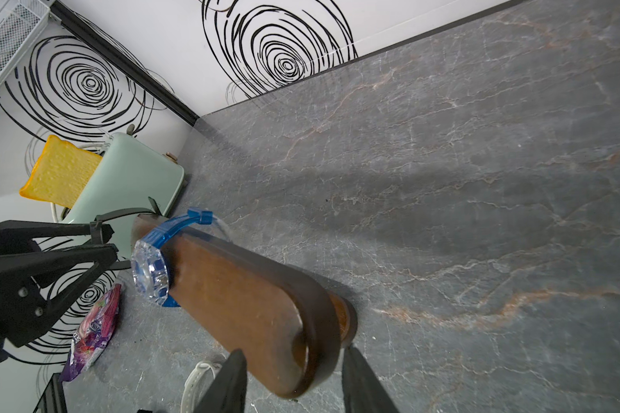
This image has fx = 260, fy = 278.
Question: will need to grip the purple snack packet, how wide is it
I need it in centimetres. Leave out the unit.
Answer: 6.9

